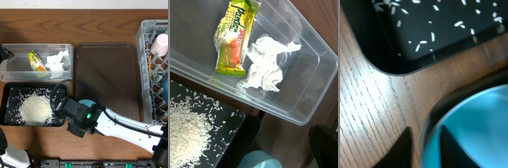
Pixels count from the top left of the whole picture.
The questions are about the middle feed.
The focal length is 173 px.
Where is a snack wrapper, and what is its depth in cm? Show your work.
Pixel: (236, 35)
Edges: (216, 31), (249, 37)
Span in the image = √((249 - 216)² + (37 - 31)²) = 34 px
True span ≈ 5.1 cm
Depth = focal length × true span / span in the image = 173 × 5.1 / 34 = 25.9 cm
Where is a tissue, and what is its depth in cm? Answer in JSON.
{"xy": [268, 69], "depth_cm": 31.1}
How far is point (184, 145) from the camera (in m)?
0.312
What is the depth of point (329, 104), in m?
0.518
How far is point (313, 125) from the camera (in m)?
0.509
